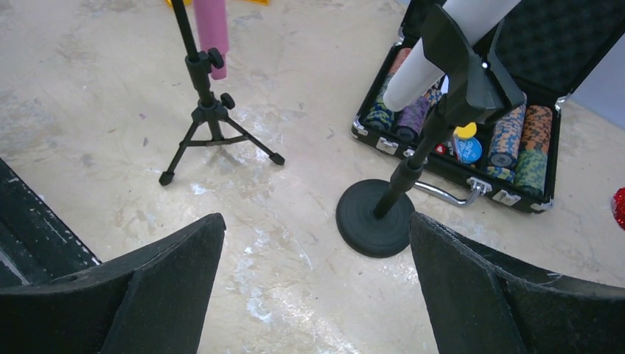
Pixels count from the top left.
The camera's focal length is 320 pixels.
Along the camera's viewing axis, point <121, 85> is fifty centimetres out.
Given point <80, 136> and point <581, 158>, the farther one from the lens is point <581, 158>.
Measured from the camera, point <33, 40> sits behind point <301, 234> by ten centimetres.
Between point <506, 47> and point <394, 34>, the object deeper in the scene is point <394, 34>.
A straight line from point <394, 34> to point <301, 234> would be forty-four centimetres long.
